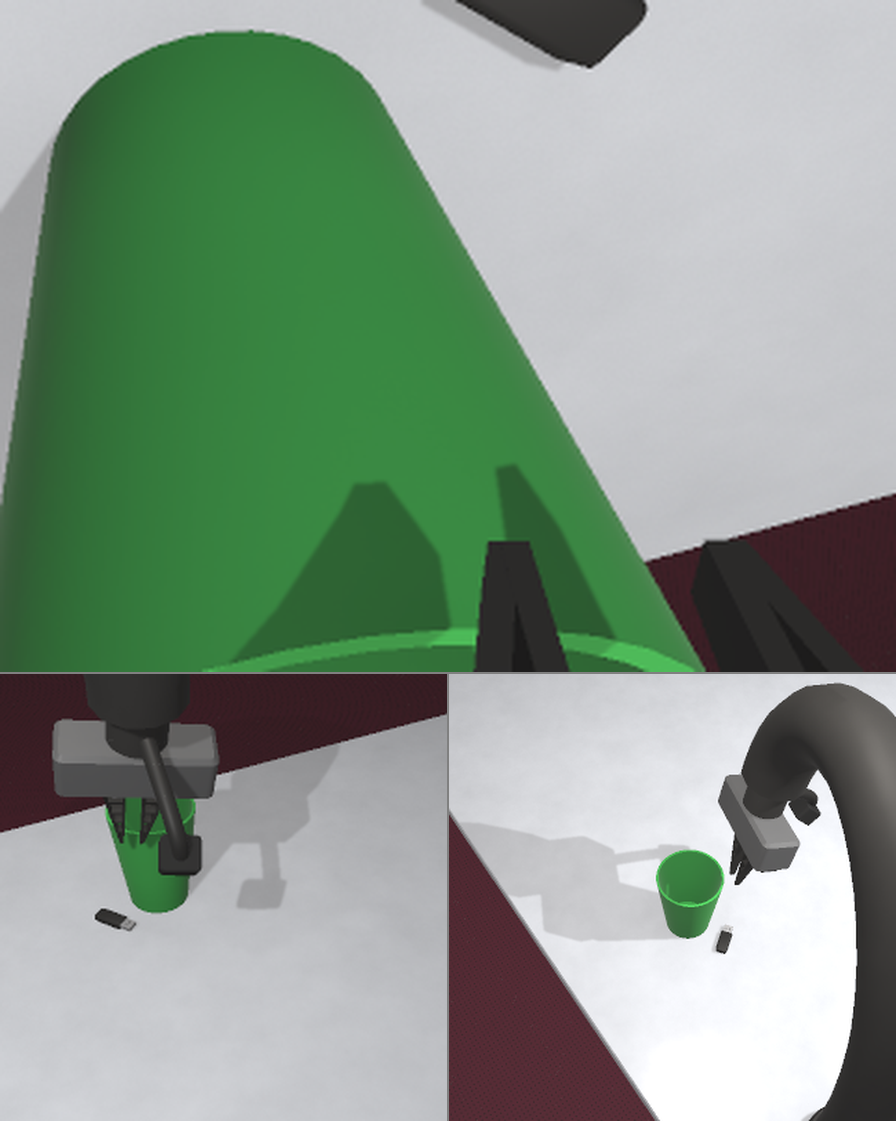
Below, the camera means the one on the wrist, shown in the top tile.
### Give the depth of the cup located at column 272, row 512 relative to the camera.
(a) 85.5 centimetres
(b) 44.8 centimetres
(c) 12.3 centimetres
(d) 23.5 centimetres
c

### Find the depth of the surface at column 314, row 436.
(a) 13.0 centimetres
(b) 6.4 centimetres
a

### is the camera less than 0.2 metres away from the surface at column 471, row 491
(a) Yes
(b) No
a

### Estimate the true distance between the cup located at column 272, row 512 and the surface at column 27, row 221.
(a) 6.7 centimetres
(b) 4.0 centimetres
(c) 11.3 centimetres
c

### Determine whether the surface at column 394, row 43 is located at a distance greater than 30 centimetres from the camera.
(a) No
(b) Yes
a

